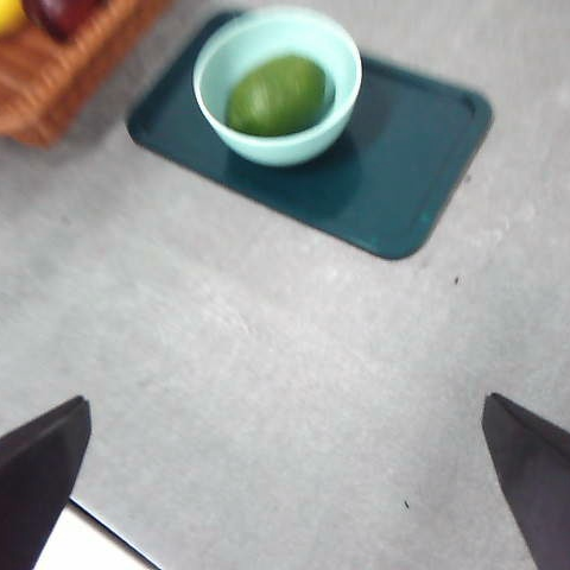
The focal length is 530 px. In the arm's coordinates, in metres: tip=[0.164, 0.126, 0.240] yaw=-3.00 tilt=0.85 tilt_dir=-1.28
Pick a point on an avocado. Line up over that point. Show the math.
Avocado: at (277, 96)
Spot straight below the gripper: (342, 499)
Error right in the image ≈ -0.033 m
Error up in the image ≈ 0.261 m
Image right, in the arm's axes = (cos(yaw), sin(yaw)) = (cos(-3.00), sin(-3.00)) = (-0.990, -0.141)
Image up, in the arm's axes = (-sin(yaw), cos(yaw)) = (0.141, -0.990)
Move = error right × image right + error up × image up = -0.033 × (-0.990, -0.141) + 0.261 × (0.141, -0.990) = (0.069, -0.254) m
Goal = tip + move = (0.164, 0.126) + (0.069, -0.254) = (0.233, -0.128) m
Distance to move = √(0.069² + (-0.254)²) = 0.263 m
Lined up to begin with (within 0.02 m)? 0.263 ≥ 0.02, so no
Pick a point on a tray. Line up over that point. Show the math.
Tray: at (419, 156)
Spot straight below the gripper: (342, 499)
Error right in the image ≈ 0.068 m
Error up in the image ≈ 0.245 m
Image right, in the arm's axes = (cos(yaw), sin(yaw)) = (cos(-3.00), sin(-3.00)) = (-0.990, -0.141)
Image up, in the arm's axes = (-sin(yaw), cos(yaw)) = (0.141, -0.990)
Move = error right × image right + error up × image up = 0.068 × (-0.990, -0.141) + 0.245 × (0.141, -0.990) = (-0.033, -0.252) m
Goal = tip + move = (0.164, 0.126) + (-0.033, -0.252) = (0.131, -0.126) m
Distance to move = √((-0.033)² + (-0.252)²) = 0.254 m
Lined up to begin with (within 0.02 m)? 0.254 ≥ 0.02, so no
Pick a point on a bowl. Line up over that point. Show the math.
Bowl: at (215, 61)
Spot straight below the gripper: (342, 499)
Error right in the image ≈ -0.079 m
Error up in the image ≈ 0.294 m
Image right, in the arm's axes = (cos(yaw), sin(yaw)) = (cos(-3.00), sin(-3.00)) = (-0.990, -0.141)
Image up, in the arm's axes = (-sin(yaw), cos(yaw)) = (0.141, -0.990)
Move = error right × image right + error up × image up = -0.079 × (-0.990, -0.141) + 0.294 × (0.141, -0.990) = (0.120, -0.280) m
Goal = tip + move = (0.164, 0.126) + (0.120, -0.280) = (0.284, -0.154) m
Distance to move = √(0.120² + (-0.280)²) = 0.305 m
Lined up to begin with (within 0.02 m)? 0.305 ≥ 0.02, so no
